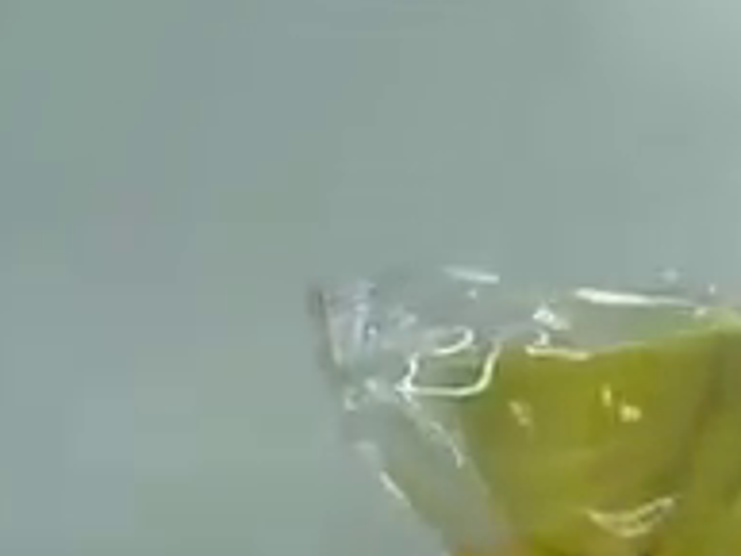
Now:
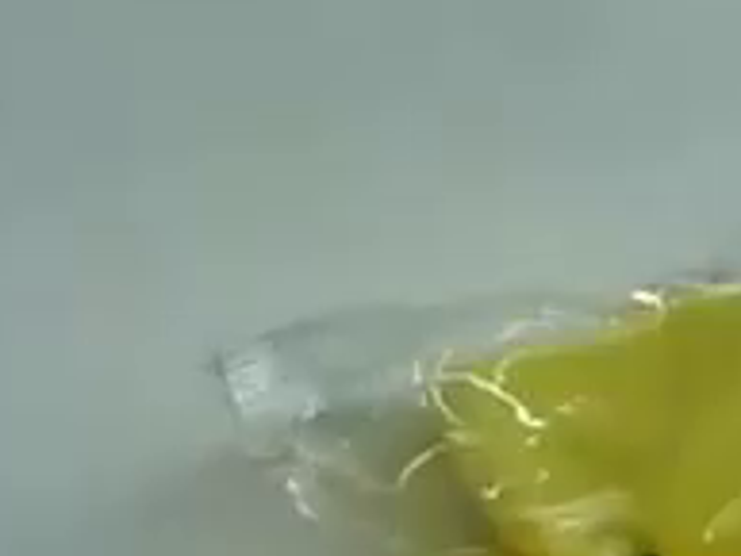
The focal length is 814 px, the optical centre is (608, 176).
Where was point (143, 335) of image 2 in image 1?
[54, 480]
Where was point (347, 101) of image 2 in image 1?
[189, 329]
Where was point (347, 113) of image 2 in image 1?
[188, 337]
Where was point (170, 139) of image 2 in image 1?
[72, 353]
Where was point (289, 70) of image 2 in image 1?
[151, 305]
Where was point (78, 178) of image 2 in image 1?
[15, 376]
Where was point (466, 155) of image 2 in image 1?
[268, 369]
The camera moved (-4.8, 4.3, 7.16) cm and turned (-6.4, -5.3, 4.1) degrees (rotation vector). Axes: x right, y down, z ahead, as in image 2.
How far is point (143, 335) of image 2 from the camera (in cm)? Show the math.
Match in image 1: (54, 480)
Lens distortion: too large to triangulate
Depth ≈ 11.1 cm
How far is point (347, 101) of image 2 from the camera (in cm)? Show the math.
Match in image 1: (189, 329)
Lens distortion: too large to triangulate
Depth ≈ 15.6 cm
